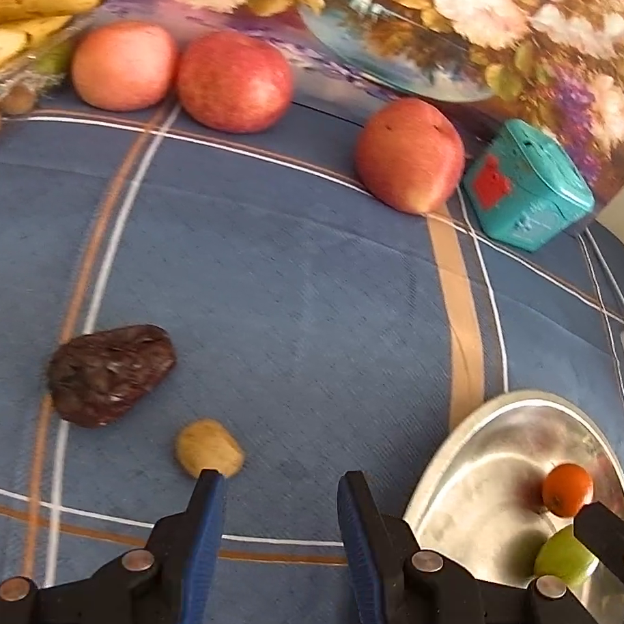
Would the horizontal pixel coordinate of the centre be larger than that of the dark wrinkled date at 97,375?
yes

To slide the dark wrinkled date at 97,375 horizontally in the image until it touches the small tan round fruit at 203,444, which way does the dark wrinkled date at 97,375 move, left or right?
right

